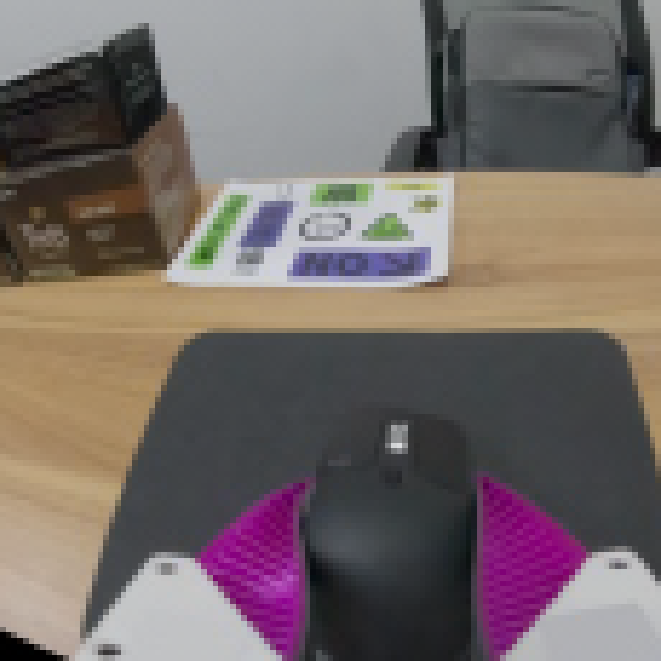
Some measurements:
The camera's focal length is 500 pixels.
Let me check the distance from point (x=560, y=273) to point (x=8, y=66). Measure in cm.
approx. 206.9cm
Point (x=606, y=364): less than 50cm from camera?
yes
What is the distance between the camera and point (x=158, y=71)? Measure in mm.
approx. 323mm
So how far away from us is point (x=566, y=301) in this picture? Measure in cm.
approx. 28.1cm
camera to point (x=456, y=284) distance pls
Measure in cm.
approx. 30.7cm
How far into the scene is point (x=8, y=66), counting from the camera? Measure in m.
approx. 1.434m
